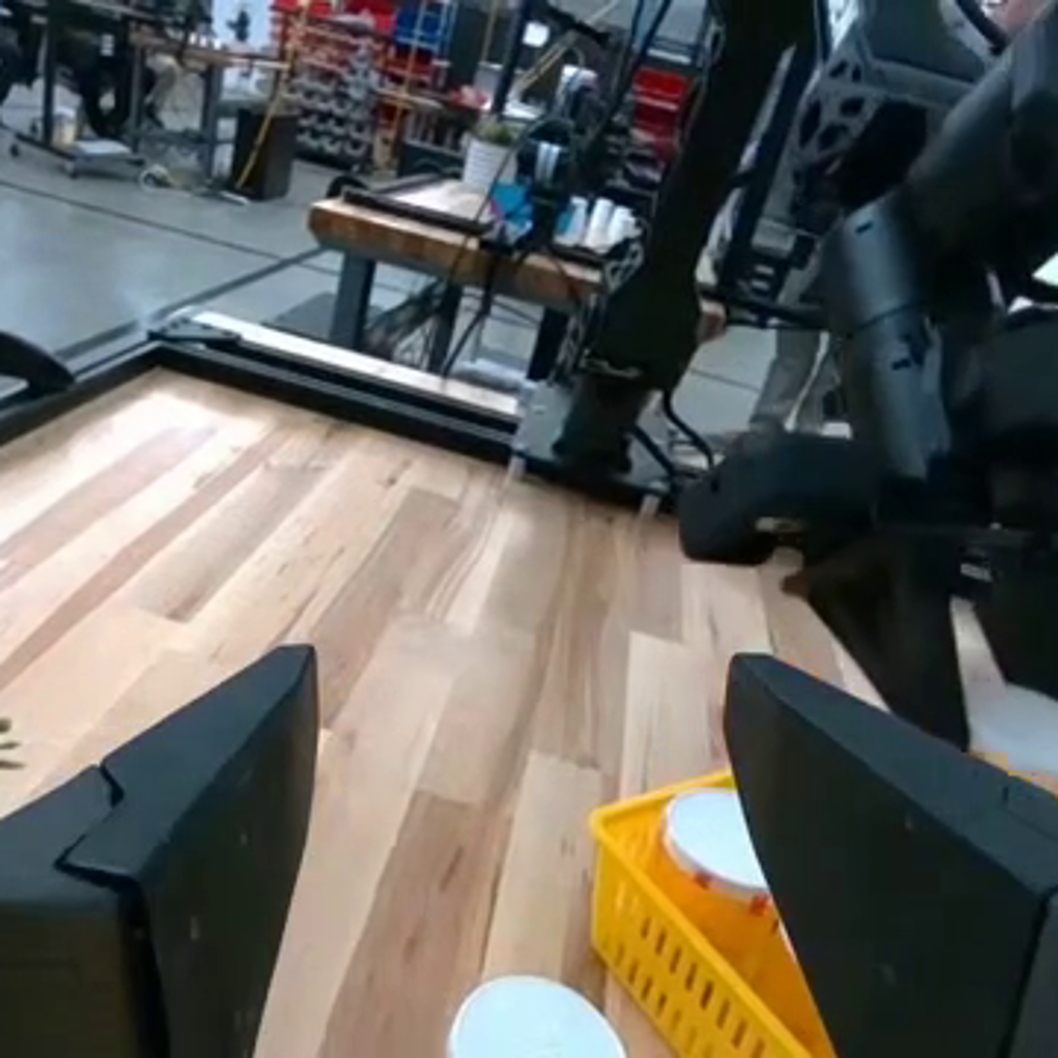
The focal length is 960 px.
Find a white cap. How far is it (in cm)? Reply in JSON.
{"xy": [524, 1015], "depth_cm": 23.9}
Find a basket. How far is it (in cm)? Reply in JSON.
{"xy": [727, 1015], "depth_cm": 28.5}
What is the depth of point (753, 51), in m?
0.575
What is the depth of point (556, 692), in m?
0.491
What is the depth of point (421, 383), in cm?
84.5
